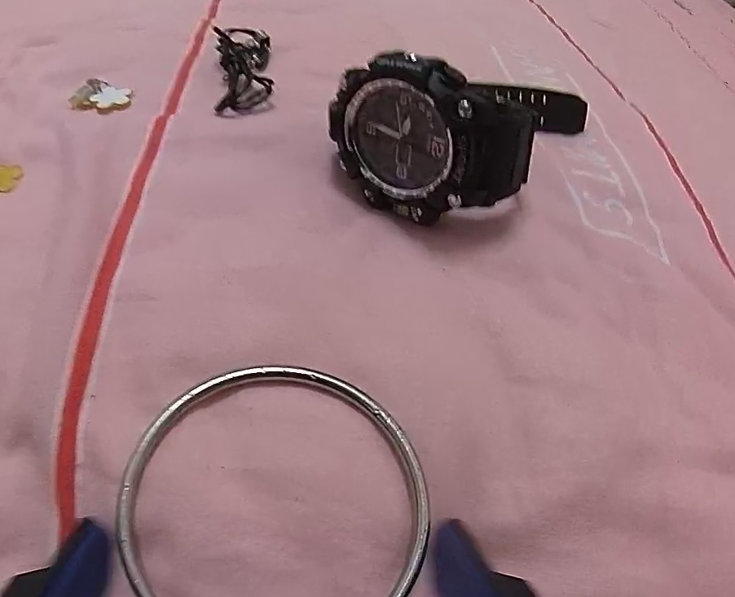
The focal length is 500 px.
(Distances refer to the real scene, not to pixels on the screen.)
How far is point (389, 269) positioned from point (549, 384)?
0.056 metres

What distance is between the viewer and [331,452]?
0.366ft

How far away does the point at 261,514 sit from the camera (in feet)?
0.328

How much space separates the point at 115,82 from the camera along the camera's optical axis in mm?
205

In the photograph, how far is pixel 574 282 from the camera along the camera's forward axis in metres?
0.158

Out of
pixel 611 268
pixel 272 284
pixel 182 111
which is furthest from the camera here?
pixel 182 111

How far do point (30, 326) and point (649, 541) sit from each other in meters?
0.185

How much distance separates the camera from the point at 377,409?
11.8cm

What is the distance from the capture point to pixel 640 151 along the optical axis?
0.228 meters

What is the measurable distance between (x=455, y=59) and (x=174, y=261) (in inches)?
7.62

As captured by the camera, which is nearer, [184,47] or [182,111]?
[182,111]

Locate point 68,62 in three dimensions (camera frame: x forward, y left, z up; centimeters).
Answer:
(22.2, 15.4, 14.3)

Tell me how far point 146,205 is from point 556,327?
0.135 m

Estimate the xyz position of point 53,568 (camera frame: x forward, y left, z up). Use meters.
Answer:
(0.071, 0.059, -0.050)

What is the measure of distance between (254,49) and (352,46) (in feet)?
0.171

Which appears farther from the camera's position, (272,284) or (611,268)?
(611,268)

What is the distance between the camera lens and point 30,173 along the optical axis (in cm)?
16.2

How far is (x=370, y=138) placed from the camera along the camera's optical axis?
15.7 centimetres

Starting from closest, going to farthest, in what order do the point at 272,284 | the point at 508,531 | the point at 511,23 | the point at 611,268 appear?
the point at 508,531, the point at 272,284, the point at 611,268, the point at 511,23

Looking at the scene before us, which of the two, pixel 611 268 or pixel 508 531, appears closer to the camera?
pixel 508 531

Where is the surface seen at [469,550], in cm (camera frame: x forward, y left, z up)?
(9.3, -2.3, -5.0)

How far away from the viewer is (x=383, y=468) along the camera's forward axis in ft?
0.364

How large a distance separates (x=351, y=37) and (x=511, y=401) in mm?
214
